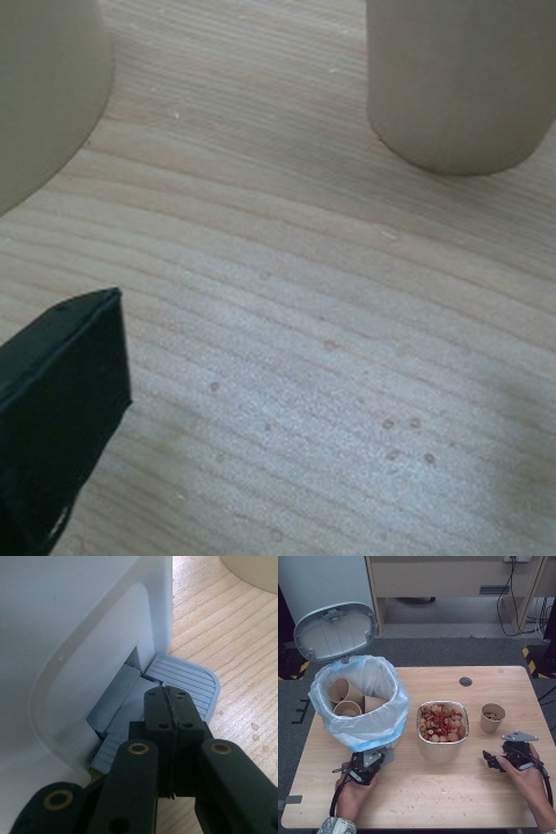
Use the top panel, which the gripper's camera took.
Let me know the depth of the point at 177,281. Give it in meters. about 0.130 meters
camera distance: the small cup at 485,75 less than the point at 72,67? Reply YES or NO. YES
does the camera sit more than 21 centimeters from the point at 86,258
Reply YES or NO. NO
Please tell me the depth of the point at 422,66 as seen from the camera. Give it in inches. about 4.4 inches
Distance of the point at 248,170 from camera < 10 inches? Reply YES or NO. YES
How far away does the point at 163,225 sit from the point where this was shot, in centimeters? about 13.9 centimeters
